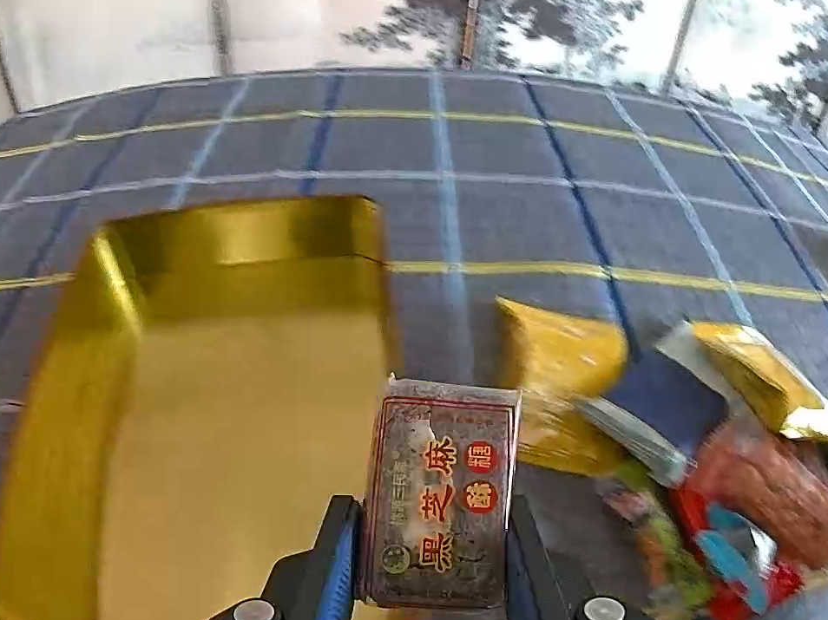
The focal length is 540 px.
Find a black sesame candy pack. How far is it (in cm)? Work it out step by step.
Location: (443, 492)
Endpoints: (427, 609), (450, 384)
Span in the image = sqrt((450 - 427)^2 + (609 - 384)^2) = 226 px
Actual span ≈ 4.8 cm
Depth = focal length * actual span / span in the image = 540 * 4.8 / 226 = 11.5 cm
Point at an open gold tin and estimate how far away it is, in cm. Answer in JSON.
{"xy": [207, 427], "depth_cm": 25.1}
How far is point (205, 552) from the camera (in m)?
0.214
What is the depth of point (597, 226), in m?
0.371
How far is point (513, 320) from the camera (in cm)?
28.7
